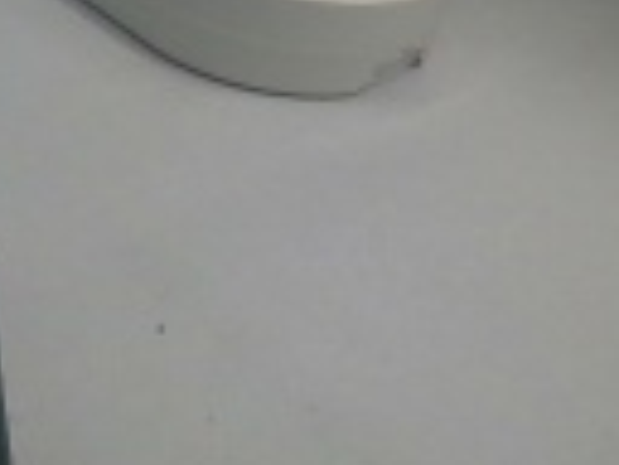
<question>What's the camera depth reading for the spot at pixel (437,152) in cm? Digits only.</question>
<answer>27.9</answer>
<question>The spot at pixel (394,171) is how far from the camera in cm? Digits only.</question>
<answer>26.8</answer>
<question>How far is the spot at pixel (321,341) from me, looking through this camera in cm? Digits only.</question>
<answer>21.9</answer>
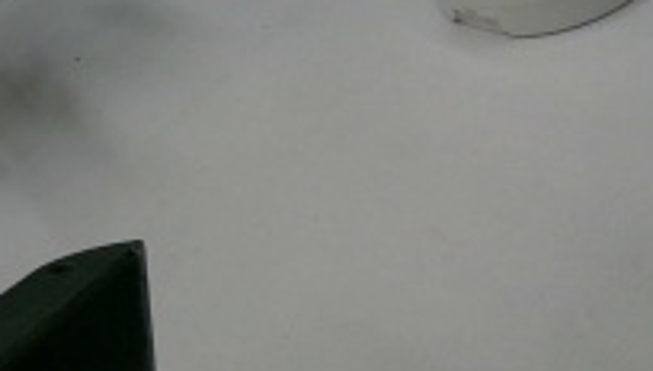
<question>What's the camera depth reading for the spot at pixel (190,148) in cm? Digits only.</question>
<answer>31.1</answer>
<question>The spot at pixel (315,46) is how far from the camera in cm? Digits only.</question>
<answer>32.3</answer>
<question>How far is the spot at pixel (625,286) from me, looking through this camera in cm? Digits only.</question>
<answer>18.0</answer>
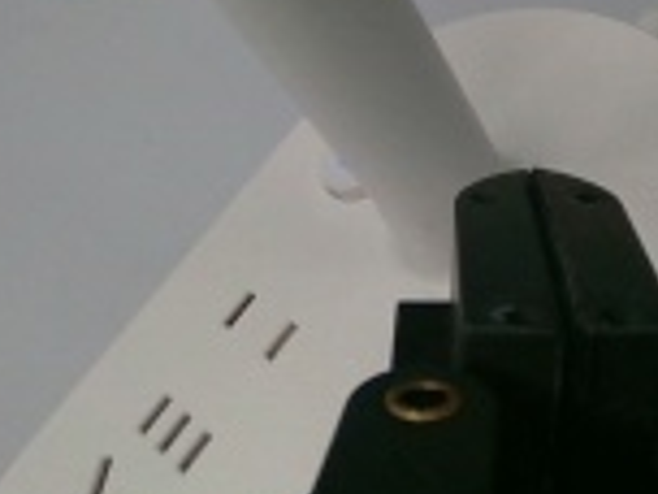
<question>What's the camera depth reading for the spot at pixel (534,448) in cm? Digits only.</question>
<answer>7.4</answer>
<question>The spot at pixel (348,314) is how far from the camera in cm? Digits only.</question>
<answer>17.0</answer>
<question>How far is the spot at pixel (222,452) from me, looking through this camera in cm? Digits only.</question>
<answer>16.8</answer>
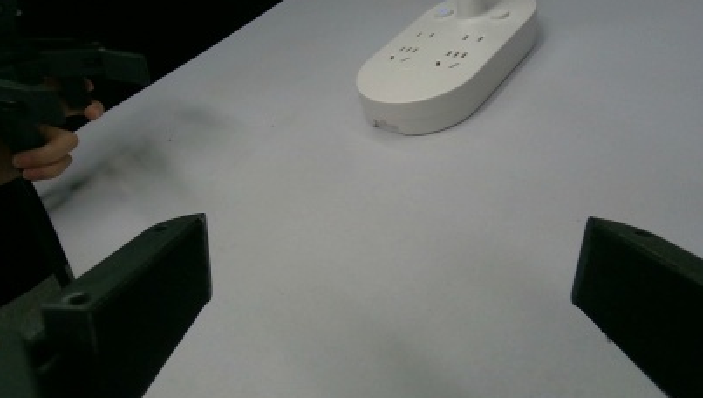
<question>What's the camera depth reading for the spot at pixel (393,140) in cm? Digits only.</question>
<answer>28.3</answer>
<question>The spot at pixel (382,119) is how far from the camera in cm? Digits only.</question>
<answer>28.1</answer>
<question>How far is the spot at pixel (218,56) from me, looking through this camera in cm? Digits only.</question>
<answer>53.1</answer>
